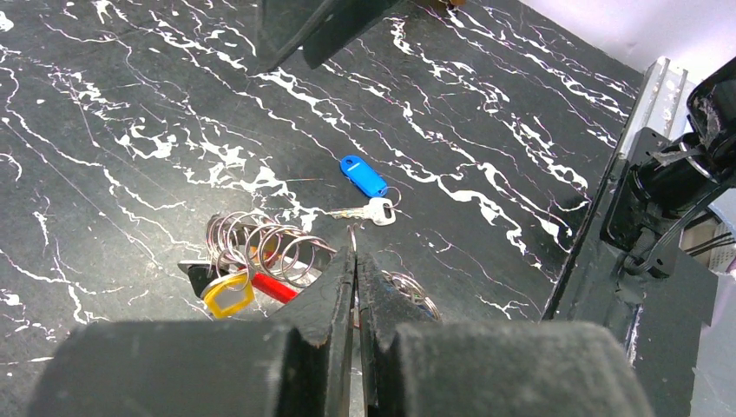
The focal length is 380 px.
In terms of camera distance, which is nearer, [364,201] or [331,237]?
[331,237]

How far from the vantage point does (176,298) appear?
242mm

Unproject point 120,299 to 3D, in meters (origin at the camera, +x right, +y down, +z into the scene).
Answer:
(-0.152, 0.055, 0.235)

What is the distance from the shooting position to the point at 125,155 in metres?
0.285

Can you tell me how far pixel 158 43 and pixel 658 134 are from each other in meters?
0.565

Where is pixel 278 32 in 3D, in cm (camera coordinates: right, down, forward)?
(-4.1, -9.0, 18.6)

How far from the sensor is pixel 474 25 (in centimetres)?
48.9

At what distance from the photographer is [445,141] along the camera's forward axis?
0.369 m

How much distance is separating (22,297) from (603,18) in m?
0.743

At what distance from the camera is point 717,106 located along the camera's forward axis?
1.014 ft

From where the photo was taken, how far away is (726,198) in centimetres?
42.5

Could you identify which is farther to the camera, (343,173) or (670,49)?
(670,49)

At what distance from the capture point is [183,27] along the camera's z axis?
36.8 centimetres

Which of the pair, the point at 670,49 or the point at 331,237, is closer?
the point at 331,237

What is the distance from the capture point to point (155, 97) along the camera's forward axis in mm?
318

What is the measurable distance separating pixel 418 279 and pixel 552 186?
18.6 centimetres

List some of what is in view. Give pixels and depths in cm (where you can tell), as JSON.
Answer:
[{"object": "glossy red tag", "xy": [273, 287]}, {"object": "yellow tag", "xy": [227, 295]}, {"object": "key", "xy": [371, 211], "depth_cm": 30.7}, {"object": "smooth blue oblong tag", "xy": [363, 175], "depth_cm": 32.1}, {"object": "keyring", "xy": [265, 248]}]

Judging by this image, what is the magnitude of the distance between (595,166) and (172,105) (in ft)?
1.397
